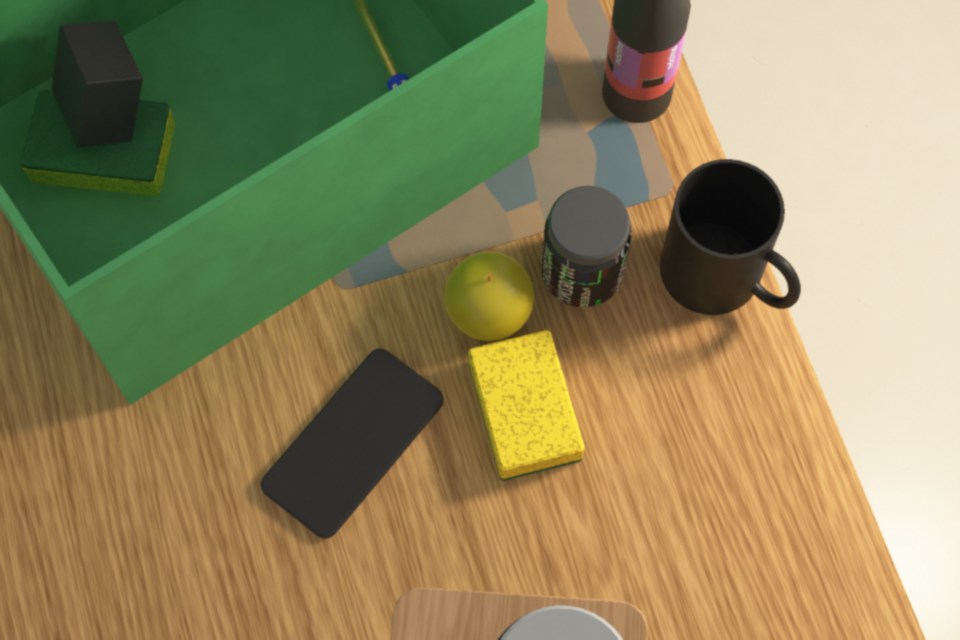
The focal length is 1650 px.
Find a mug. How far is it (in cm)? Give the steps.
Pixel: (728, 225)
Opposite edges: (664, 241), (779, 231)
Span in pixels = sqrt((779 - 664)^2 + (241 - 231)^2) = 115 px
Real span: about 8.8 cm
Depth = focal length * real span / span in pixels = 1650 * 8.8 / 115 = 126.3 cm
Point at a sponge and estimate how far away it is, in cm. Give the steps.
Pixel: (525, 405)
Opposite edges: (508, 339), (544, 470)
Span in pixels = sqrt((544 - 508)^2 + (470 - 339)^2) = 136 px
Real span: about 10.7 cm
Depth = focal length * real span / span in pixels = 1650 * 10.7 / 136 = 129.8 cm
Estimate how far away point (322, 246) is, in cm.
128.9
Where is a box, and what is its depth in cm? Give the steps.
Pixel: (96, 83)
Opposite edges: (92, 23), (102, 144)
Span in pixels = sqrt((102 - 92)^2 + (144 - 23)^2) = 121 px
Real span: about 9.6 cm
Depth = focal length * real span / span in pixels = 1650 * 9.6 / 121 = 130.9 cm
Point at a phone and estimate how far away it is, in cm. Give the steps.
Pixel: (352, 443)
Opposite edges: (291, 515), (412, 370)
Span in pixels = sqrt((412 - 291)^2 + (515 - 370)^2) = 189 px
Real span: about 14.9 cm
Depth = focal length * real span / span in pixels = 1650 * 14.9 / 189 = 130.1 cm
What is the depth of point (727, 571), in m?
1.261
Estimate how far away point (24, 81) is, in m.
1.397
